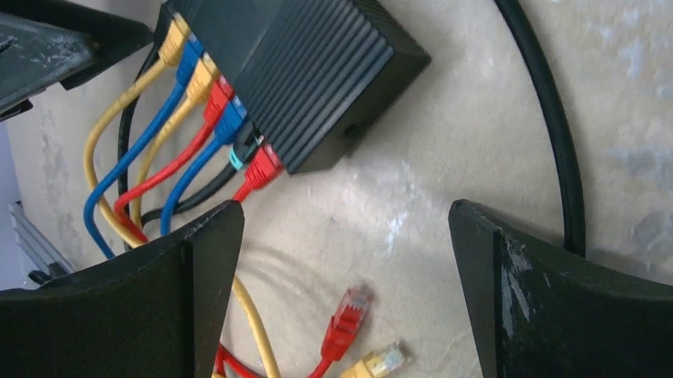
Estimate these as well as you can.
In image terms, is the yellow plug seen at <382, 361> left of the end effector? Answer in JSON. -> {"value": false}
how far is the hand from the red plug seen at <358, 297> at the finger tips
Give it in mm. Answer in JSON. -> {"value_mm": 53}
